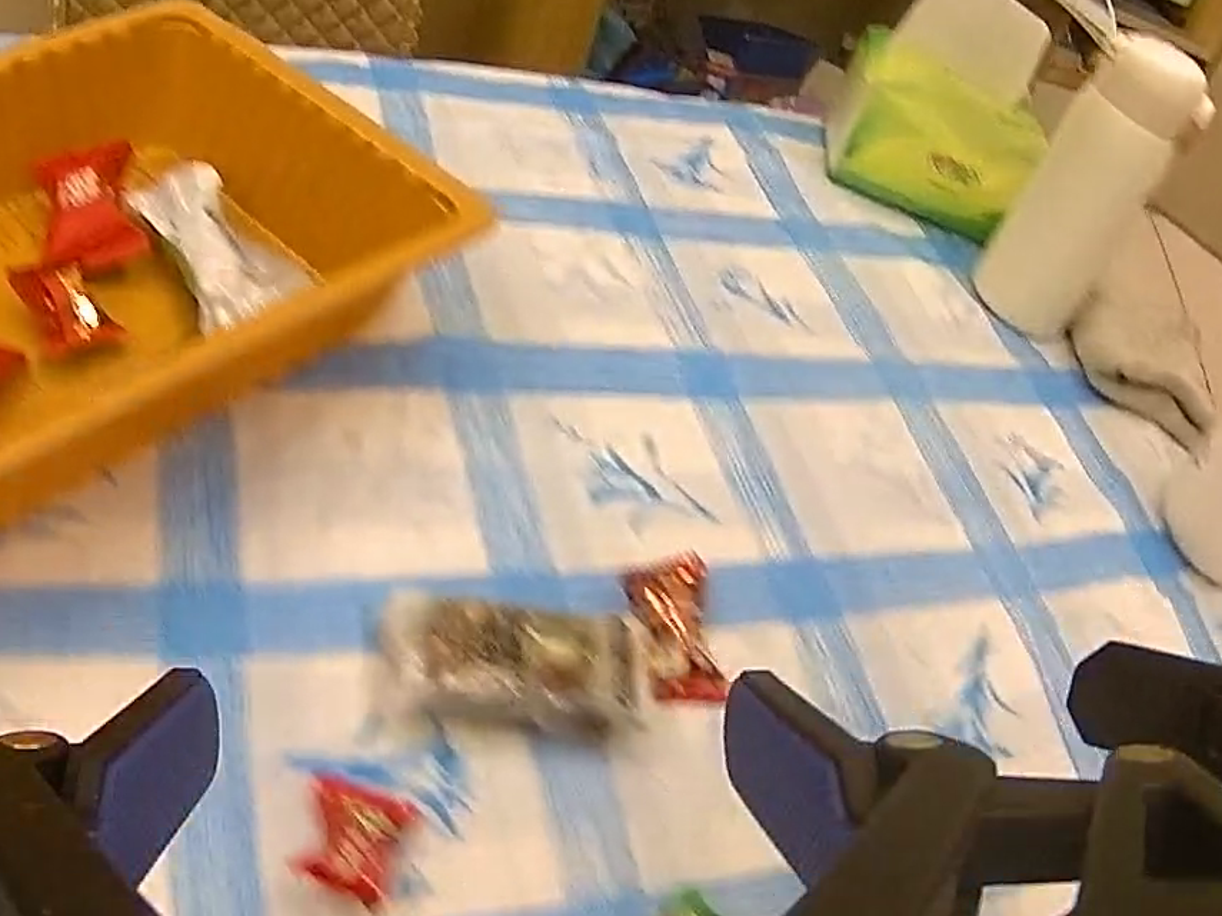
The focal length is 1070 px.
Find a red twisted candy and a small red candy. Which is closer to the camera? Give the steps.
Red twisted candy: pixel (673, 629), depth ≈ 35.4 cm
Small red candy: pixel (355, 843), depth ≈ 27.6 cm
Depths: 27.6 < 35.4
Closer to the camera: small red candy
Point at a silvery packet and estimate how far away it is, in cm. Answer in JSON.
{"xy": [212, 247], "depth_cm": 42.1}
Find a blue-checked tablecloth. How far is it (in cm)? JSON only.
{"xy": [788, 440], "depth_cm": 45.4}
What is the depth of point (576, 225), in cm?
53.0
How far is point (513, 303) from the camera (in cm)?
47.4
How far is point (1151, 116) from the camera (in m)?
0.46
